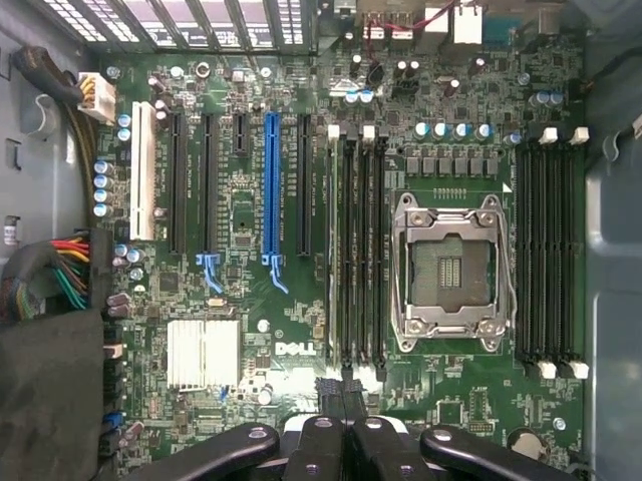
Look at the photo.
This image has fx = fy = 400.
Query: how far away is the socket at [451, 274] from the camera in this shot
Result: It's about 10.1 inches away.
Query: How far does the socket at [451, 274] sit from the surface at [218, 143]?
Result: 6.9 inches
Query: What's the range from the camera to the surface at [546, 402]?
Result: 10.2 inches.
